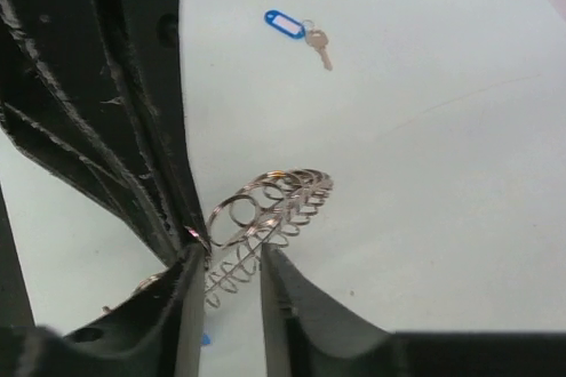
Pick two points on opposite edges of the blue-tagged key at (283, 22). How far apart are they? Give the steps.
Physical size ≈ 4.9 cm
Edges: (265, 13), (304, 34)
Size in pixels = √((304 - 265)² + (34 - 13)²) = 44 px
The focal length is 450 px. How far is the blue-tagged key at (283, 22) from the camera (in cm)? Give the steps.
Distance = focal length · physical size / size in pixels = 450 · 4.9 / 44 = 50.1 cm
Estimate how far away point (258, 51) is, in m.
0.465
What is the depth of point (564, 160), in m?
0.483
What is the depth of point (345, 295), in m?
0.382
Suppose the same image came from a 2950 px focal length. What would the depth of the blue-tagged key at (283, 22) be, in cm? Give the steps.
Distance = focal length · physical size / size in pixels = 2950 · 4.9 / 44 = 328.5 cm
